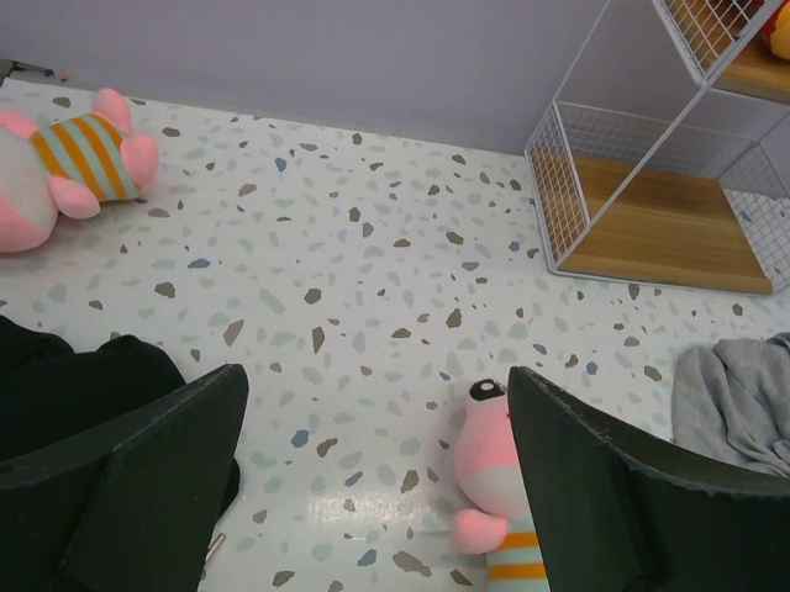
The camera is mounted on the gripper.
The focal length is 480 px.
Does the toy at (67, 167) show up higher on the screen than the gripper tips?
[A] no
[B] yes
[B] yes
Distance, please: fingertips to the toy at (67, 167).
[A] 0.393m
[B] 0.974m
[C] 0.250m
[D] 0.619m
[A] 0.393m
